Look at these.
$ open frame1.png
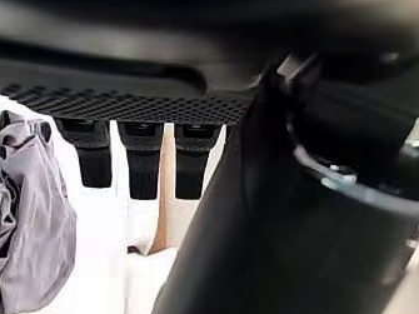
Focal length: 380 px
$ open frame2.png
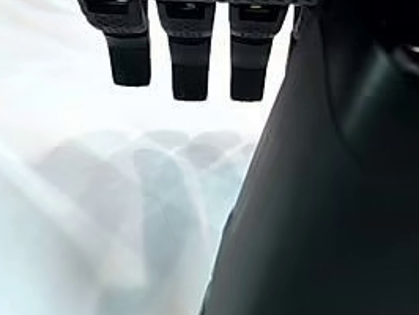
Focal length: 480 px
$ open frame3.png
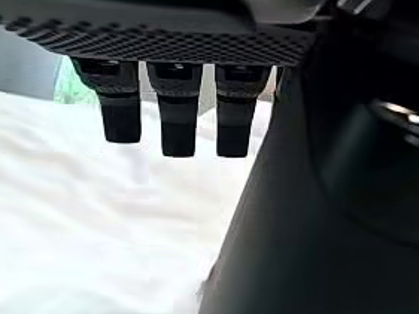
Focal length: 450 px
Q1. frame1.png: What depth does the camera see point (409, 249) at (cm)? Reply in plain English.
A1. The camera is 6.4 centimetres from point (409, 249).

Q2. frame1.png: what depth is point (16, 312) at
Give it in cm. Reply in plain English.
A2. It's about 39.4 centimetres away.

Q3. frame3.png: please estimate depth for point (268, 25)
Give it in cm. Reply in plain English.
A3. 7.1 centimetres from the camera.

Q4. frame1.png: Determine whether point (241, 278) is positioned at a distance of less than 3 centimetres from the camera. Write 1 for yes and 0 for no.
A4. 0

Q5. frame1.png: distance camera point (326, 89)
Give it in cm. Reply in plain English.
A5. Close to 6.5 centimetres.

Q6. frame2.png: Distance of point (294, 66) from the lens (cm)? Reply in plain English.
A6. The depth is 6.9 centimetres.

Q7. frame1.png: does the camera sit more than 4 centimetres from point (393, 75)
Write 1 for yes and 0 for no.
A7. 1

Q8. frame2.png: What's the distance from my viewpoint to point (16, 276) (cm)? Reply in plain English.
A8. Somewhere near 15.2 centimetres.

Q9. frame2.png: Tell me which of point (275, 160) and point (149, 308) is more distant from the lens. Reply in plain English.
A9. Point (149, 308) is the more distant one.

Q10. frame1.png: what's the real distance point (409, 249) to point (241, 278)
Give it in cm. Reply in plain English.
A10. Just about 2.8 centimetres.

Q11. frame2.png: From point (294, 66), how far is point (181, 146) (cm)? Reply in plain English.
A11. Just about 13.8 centimetres.

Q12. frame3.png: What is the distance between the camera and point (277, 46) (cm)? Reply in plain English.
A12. The depth is 7.8 centimetres.

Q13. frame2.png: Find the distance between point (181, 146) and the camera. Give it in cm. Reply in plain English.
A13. It's roughly 20.4 centimetres from the lens.

